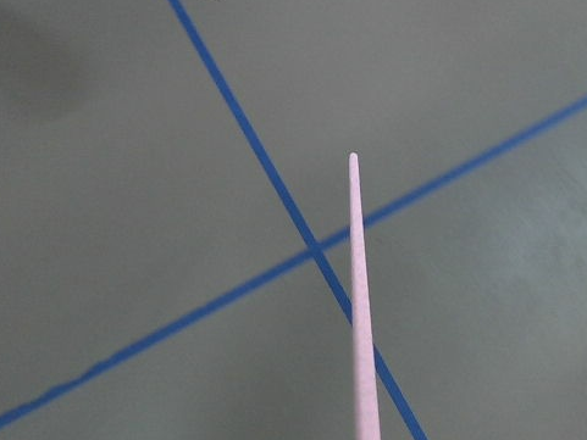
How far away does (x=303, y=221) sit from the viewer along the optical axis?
20.77 inches

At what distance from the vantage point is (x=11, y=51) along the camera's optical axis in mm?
560

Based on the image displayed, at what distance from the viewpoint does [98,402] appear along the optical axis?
0.50 m

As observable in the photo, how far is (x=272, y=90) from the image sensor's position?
55.1 cm

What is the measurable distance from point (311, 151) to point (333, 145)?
0.02 metres

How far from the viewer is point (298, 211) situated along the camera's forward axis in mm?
529

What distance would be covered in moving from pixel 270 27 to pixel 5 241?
1.053 feet

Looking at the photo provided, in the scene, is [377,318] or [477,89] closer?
[377,318]

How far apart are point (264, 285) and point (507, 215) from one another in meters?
0.24

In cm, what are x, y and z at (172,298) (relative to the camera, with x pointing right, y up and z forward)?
(-10.8, -7.0, 51.6)

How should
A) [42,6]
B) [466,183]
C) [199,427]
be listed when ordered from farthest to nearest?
[42,6] > [466,183] > [199,427]

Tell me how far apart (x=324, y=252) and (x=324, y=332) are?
0.234 feet

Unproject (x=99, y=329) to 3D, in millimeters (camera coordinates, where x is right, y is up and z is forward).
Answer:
(-170, -96, 512)

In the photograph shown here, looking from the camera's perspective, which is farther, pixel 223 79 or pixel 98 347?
pixel 223 79

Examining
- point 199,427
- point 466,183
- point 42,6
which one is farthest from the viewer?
point 42,6

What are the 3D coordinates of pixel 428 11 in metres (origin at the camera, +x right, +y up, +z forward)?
(0.139, 0.214, 0.564)

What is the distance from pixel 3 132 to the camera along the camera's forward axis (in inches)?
21.51

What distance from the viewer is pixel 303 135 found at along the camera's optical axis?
1.779 feet

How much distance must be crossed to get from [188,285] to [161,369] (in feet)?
0.25

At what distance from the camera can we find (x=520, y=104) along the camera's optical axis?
546 millimetres

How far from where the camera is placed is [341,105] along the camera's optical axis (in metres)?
0.55

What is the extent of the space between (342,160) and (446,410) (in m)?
0.24
